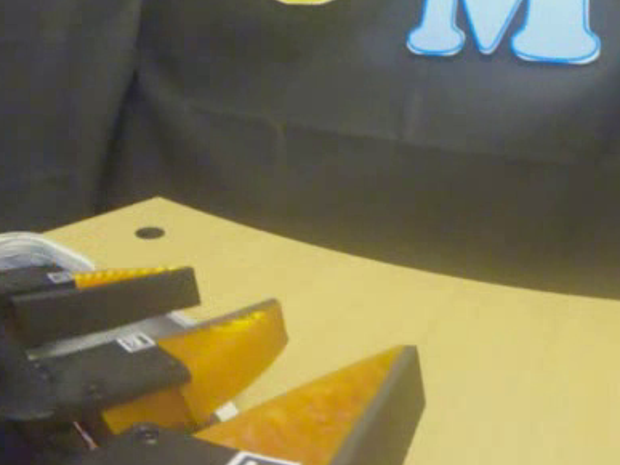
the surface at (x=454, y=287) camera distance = 73.4 centimeters
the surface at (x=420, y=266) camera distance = 93.3 centimeters
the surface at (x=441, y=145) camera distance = 83.1 centimeters
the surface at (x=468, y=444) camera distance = 43.9 centimeters
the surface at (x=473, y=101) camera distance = 77.2 centimeters
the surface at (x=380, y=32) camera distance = 83.9 centimeters
